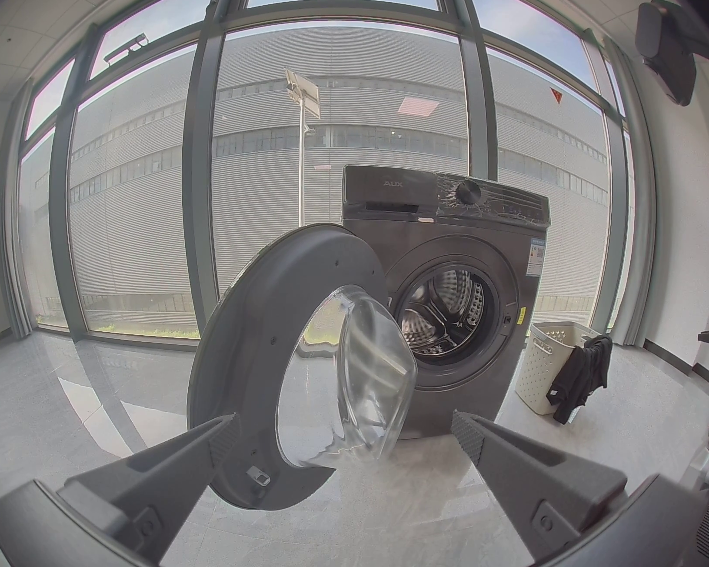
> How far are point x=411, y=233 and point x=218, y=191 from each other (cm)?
about 109.6 centimeters
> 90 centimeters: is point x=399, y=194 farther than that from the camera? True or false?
false
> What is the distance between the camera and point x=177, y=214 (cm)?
about 100.2 centimeters
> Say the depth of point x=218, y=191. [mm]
about 1069 millimeters
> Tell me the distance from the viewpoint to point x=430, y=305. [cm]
about 87.0 centimeters
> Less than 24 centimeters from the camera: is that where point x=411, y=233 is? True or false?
false
